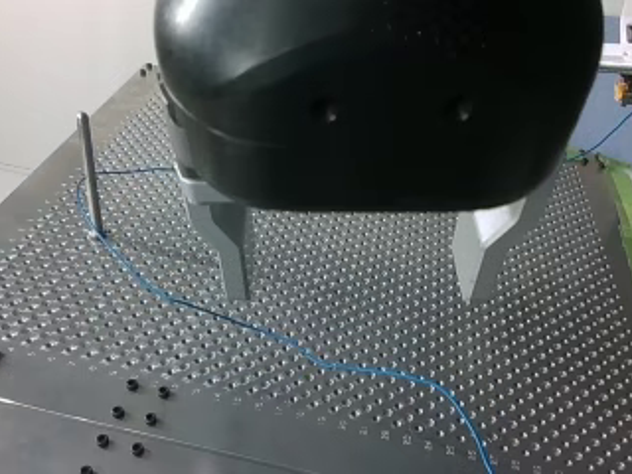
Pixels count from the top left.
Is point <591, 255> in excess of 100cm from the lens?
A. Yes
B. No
B
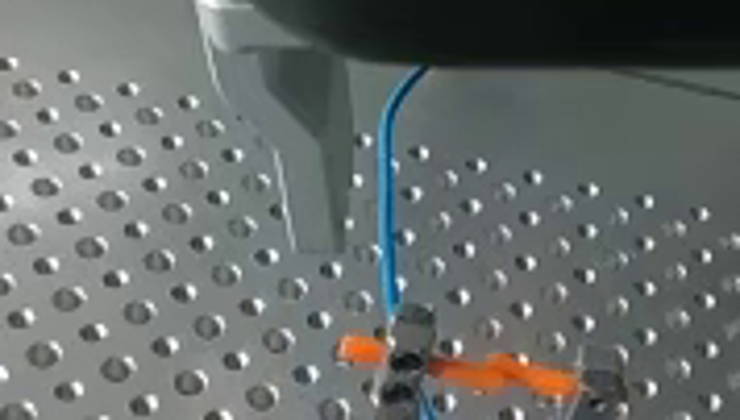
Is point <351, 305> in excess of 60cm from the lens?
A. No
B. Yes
A
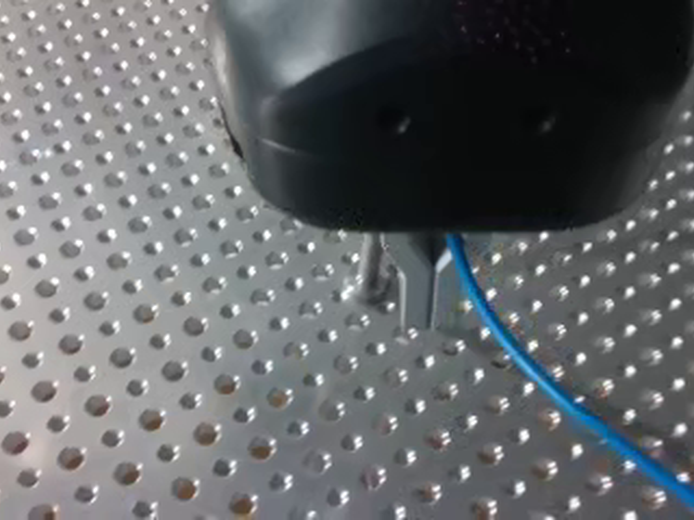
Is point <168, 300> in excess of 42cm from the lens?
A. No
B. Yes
A
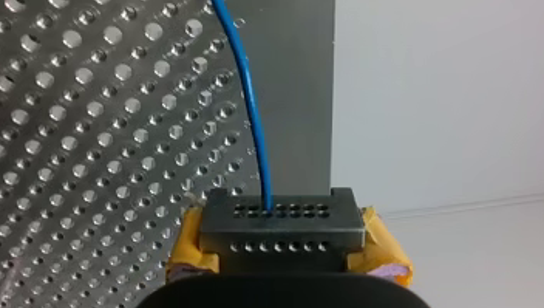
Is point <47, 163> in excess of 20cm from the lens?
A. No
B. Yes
B
